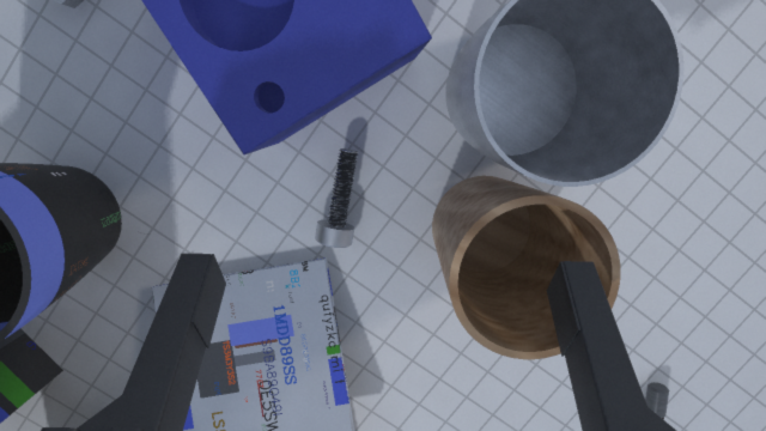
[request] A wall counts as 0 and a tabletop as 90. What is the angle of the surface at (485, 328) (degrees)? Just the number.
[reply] 3
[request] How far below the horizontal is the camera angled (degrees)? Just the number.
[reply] 78
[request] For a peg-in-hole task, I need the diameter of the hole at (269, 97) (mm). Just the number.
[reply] 9
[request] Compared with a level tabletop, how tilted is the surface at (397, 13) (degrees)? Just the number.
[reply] 0
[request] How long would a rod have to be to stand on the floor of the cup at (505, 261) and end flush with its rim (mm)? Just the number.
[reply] 65
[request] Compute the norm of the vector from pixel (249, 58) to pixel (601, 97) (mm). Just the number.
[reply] 117
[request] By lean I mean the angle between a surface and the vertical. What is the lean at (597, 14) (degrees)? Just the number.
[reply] 1
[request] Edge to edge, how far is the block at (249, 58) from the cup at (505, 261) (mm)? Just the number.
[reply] 49
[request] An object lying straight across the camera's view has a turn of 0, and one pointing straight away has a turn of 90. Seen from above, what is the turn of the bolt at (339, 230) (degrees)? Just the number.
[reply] 79
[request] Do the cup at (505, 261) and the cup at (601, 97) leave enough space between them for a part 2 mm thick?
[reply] yes
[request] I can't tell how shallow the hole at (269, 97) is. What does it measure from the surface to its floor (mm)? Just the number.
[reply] 6
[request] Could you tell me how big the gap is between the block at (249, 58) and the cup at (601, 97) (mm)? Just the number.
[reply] 12
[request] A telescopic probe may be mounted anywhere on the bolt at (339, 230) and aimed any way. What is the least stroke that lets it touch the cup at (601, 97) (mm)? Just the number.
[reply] 38
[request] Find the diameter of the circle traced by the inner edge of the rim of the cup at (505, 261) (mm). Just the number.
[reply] 44
